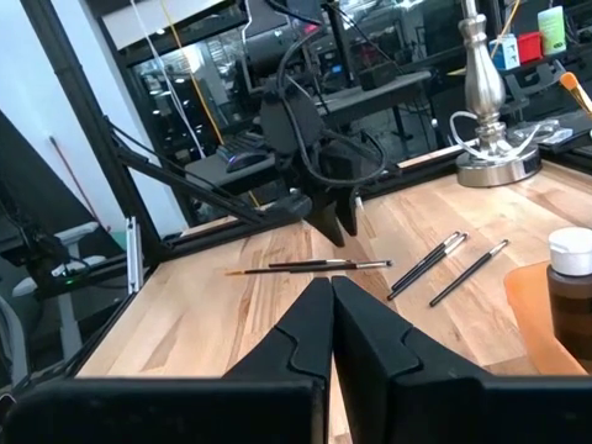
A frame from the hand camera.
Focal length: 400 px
Check the photo: how much farther is point <83, 126> than point <378, 276>?
Answer:
21.0 cm
